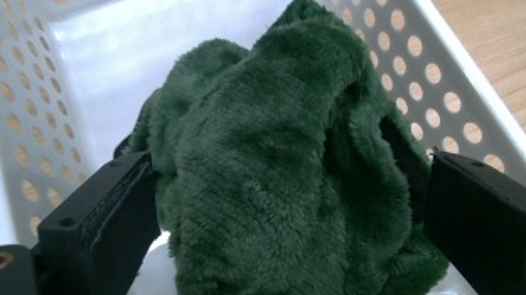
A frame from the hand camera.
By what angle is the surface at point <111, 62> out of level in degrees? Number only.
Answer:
1
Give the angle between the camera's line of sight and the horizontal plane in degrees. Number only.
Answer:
71
